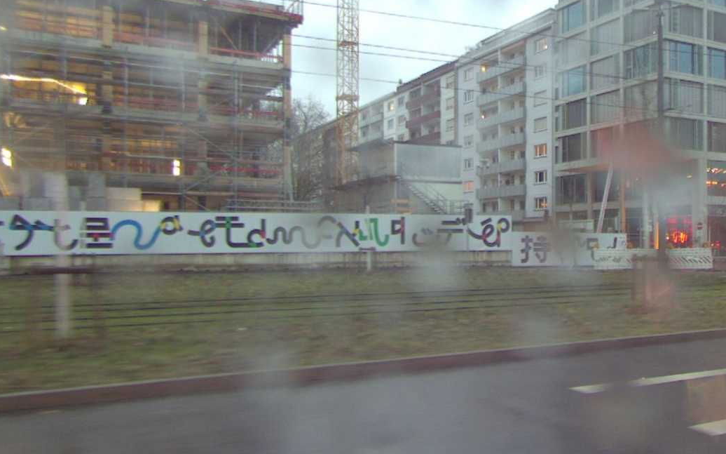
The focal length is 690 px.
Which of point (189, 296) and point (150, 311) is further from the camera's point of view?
point (189, 296)

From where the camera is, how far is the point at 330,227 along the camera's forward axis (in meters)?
38.2

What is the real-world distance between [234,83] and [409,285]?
115 ft

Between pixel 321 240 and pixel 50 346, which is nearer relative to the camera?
pixel 50 346

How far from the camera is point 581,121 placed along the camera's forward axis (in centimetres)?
6349

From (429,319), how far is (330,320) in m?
1.79

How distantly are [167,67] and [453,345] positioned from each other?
4214 centimetres

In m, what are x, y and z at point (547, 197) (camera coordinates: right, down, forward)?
(20.72, -3.19, 75.45)

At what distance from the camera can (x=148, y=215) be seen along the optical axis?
36035mm

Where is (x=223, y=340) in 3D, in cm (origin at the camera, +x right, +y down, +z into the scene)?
(-174, 139, 908)

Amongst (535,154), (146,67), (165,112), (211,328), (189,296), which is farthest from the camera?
(535,154)

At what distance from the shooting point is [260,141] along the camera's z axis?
170ft

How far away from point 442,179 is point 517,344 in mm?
47488

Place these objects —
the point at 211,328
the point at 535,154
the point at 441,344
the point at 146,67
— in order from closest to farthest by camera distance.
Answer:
the point at 441,344 → the point at 211,328 → the point at 146,67 → the point at 535,154

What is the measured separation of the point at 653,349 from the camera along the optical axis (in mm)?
8499

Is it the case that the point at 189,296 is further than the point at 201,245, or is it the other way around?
the point at 201,245

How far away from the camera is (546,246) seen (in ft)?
137

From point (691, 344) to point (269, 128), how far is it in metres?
39.7

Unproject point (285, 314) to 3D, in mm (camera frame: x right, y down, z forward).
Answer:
(-1382, 1533, 12966)

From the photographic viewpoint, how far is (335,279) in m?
21.9

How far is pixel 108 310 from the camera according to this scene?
46.9 ft

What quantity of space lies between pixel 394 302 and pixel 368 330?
536 cm

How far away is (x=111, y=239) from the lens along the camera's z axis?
1400 inches
